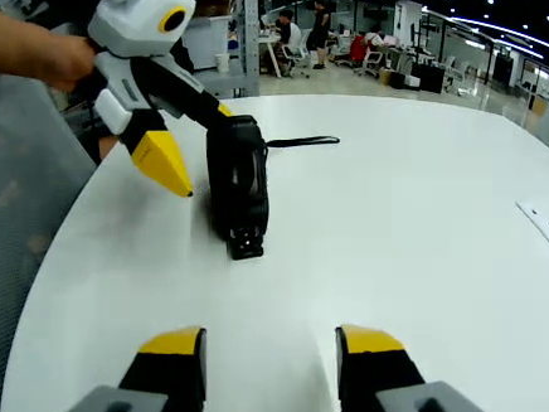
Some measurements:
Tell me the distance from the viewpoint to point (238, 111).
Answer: approx. 48.3 cm
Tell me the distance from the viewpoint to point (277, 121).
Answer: approx. 43.4 cm
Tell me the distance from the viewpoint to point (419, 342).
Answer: approx. 13.9 cm
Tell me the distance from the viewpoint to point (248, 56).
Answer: approx. 89.1 cm
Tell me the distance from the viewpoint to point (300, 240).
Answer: approx. 21.7 cm
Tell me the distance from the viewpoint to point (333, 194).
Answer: approx. 26.7 cm
